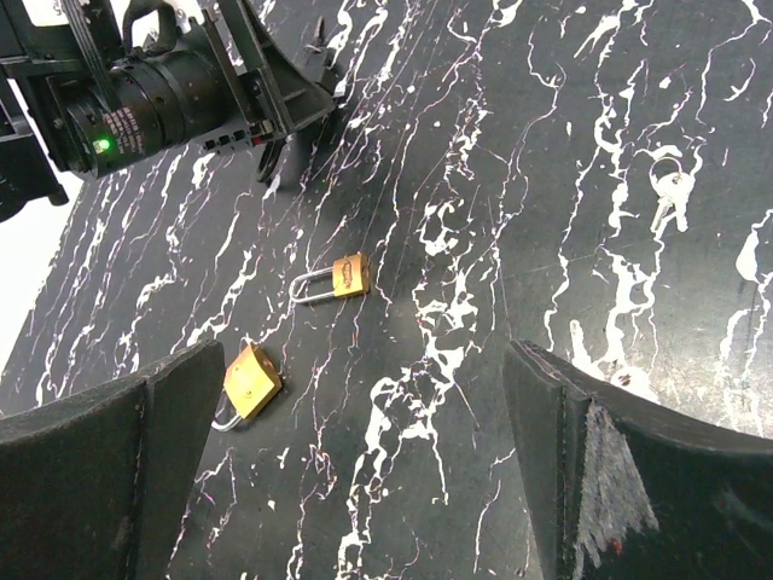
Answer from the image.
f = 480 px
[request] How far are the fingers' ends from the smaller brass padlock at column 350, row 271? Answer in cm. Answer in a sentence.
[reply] Right now, the smaller brass padlock at column 350, row 271 is 21.2 cm from the gripper tips.
